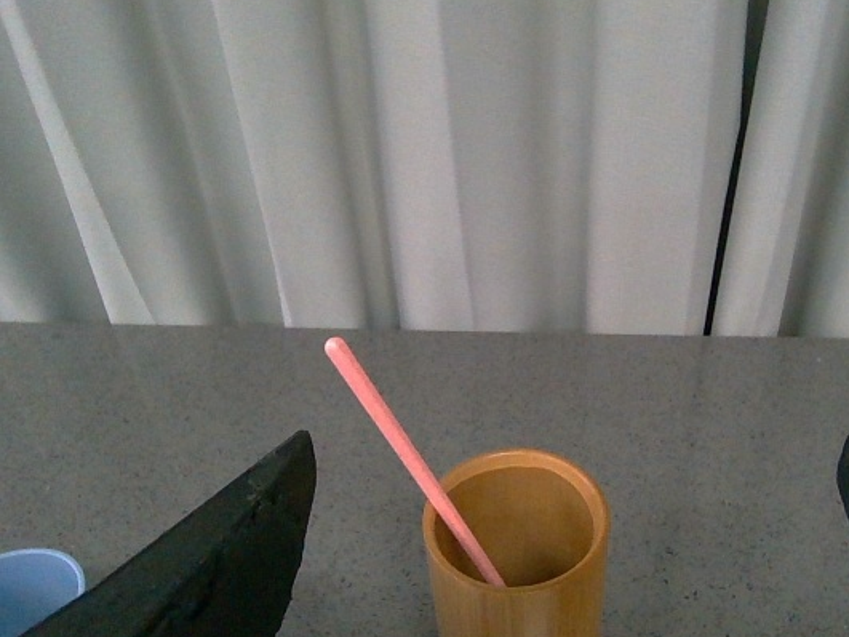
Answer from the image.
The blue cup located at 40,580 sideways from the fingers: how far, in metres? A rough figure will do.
About 0.23 m left.
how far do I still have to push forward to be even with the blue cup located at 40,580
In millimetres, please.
114 mm or so.
